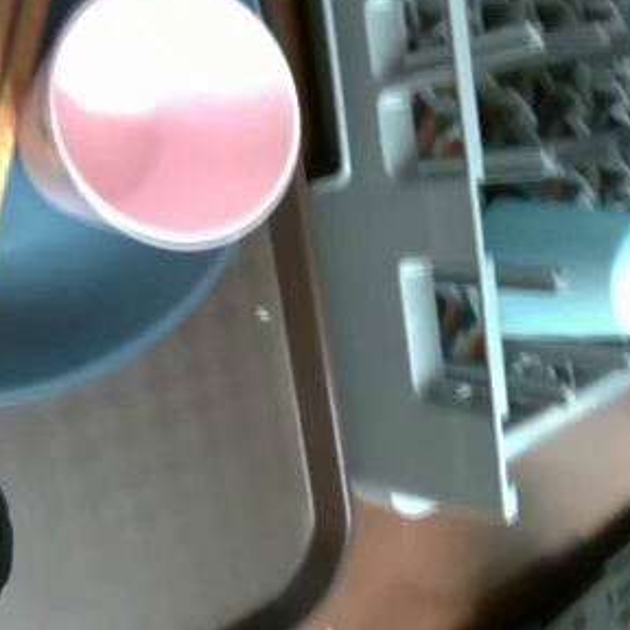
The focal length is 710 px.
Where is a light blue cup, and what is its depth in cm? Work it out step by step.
Pixel: (609, 248)
Endpoints: (581, 208), (581, 337)
Size in pixels = 337 − 208 = 129 px
True size ≈ 6.2 cm
Distance = focal length × true size / size in pixels = 710 × 6.2 / 129 = 34.1 cm
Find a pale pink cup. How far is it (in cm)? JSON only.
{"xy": [162, 117], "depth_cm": 24.9}
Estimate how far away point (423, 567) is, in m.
0.404
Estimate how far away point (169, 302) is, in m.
0.248
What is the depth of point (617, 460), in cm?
52.9
